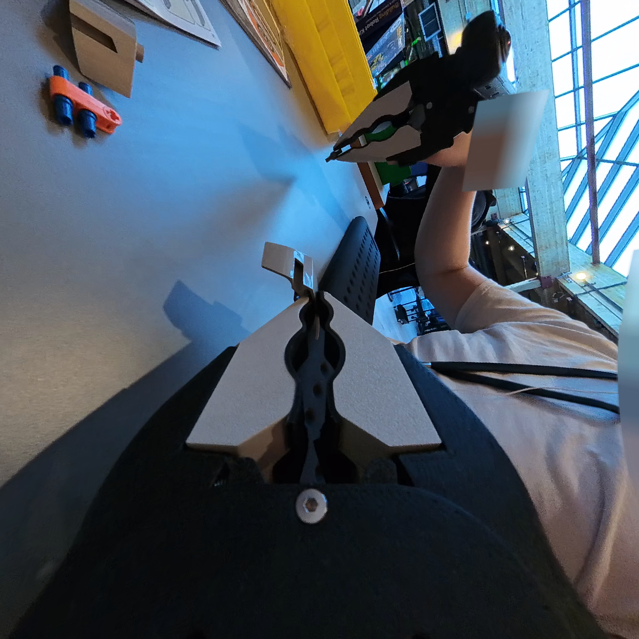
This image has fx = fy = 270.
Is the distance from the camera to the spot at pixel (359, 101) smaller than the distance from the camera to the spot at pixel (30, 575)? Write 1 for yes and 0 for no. 0
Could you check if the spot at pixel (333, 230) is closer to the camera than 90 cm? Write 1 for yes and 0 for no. 1
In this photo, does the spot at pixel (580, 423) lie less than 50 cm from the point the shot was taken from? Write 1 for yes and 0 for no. 1
